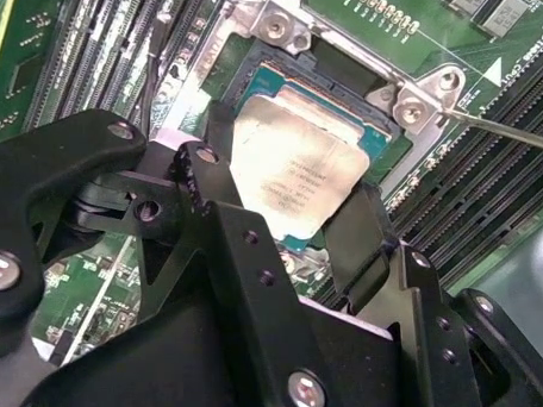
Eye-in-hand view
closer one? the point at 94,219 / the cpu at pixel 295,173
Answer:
point at 94,219
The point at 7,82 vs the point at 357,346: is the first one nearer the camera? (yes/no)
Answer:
No.
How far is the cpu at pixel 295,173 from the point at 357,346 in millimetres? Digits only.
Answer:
67
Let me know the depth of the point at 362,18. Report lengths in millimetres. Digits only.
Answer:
129
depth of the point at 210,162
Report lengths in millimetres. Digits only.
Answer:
113
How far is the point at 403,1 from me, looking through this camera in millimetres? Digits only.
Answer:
126
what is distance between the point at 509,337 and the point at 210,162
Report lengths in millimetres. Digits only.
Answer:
79
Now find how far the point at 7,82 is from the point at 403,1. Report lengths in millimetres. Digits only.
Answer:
107
